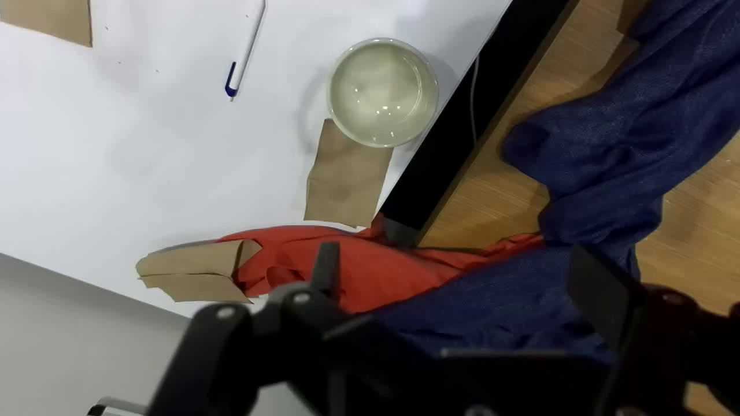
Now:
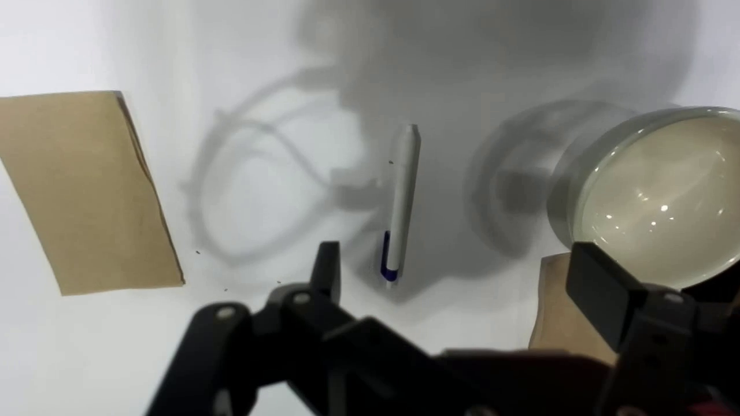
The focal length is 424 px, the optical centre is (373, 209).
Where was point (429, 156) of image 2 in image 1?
[269, 19]
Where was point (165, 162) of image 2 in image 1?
out of view
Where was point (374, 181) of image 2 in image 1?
[232, 22]
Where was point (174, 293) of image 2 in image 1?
[84, 54]
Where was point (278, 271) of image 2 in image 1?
[158, 61]
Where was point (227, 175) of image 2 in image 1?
out of view
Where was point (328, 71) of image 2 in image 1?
out of view
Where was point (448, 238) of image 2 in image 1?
[272, 80]
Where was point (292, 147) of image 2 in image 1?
out of view
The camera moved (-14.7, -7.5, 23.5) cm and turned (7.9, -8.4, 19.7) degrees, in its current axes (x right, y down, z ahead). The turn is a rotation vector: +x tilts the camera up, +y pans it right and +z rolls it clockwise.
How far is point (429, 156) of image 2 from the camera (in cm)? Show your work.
Same point in image 1: (269, 19)
Lens distortion: small
Without the rotation = (269, 19) rotated by (-7.9, 8.4, -19.7) degrees = (291, 121)
Shift in x = 291 − 429 = -138 px
Pixels from centre = 291 − 373 = -82 px
Depth = (focal length × move right − pixels from centre × move ahead) ÷ shift = (424 × (-14.7) − (-82) × 23.5) ÷ (-138) = (-6232.8 − (-1927)) ÷ (-138) = -4305.8 ÷ (-138) = 31.2 cm
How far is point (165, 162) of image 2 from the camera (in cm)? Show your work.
Same point in image 1: out of view, so can't triangulate
Depth ≈ 31.3 cm
